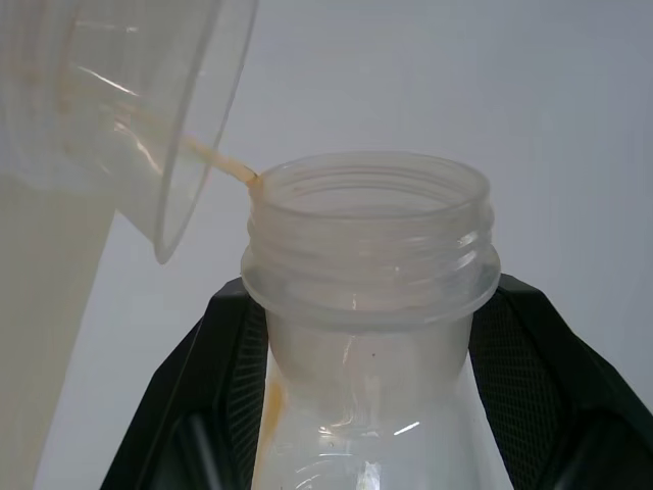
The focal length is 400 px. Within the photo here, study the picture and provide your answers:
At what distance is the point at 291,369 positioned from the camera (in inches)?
3.40

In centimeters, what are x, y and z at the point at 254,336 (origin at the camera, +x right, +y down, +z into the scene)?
(-1.2, 1.7, 7.3)

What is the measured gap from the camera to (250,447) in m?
0.071

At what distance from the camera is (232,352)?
6.5 cm

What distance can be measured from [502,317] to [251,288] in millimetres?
48

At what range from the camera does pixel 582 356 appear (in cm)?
6.4

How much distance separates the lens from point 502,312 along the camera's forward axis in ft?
0.247

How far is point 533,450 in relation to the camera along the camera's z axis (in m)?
0.066

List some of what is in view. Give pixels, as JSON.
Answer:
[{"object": "thin orange trickle", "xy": [219, 161]}]

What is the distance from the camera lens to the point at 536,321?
0.070m

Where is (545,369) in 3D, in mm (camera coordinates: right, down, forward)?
(36, 20, 63)

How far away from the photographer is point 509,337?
0.073 m
